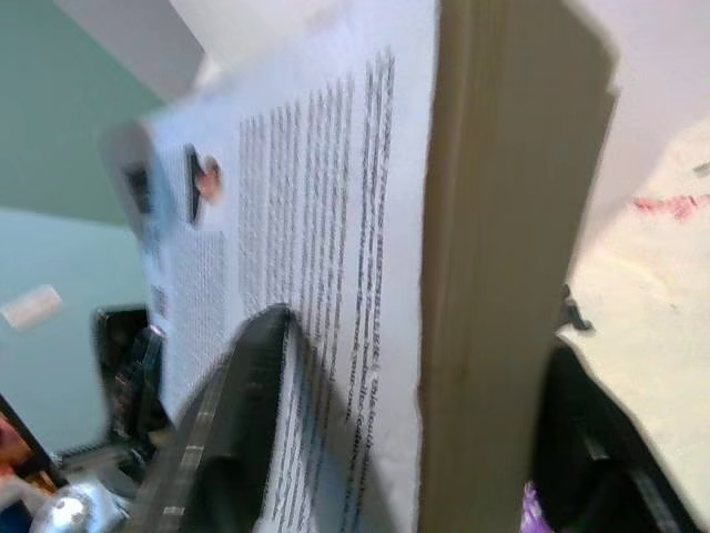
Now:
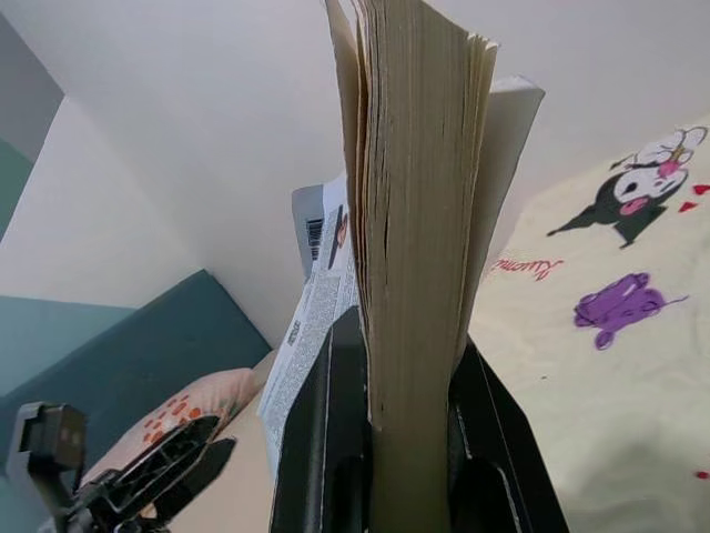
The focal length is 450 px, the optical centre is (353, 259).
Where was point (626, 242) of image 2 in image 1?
out of view
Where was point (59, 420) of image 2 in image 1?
moved
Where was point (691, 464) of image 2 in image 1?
out of view
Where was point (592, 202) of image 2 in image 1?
out of view
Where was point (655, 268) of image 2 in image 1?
out of view
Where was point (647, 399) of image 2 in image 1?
out of view
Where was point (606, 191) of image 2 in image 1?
out of view
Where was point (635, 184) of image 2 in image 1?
out of view
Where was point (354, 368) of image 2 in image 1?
on the gripper
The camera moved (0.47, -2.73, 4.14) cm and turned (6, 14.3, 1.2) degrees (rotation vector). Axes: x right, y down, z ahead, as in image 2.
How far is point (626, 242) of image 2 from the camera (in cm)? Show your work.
Match in image 1: out of view, so can't triangulate
Estimated depth: about 60.7 cm
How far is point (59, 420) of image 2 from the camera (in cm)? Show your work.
Match in image 1: it moved, so can't triangulate
Estimated depth: about 29.1 cm
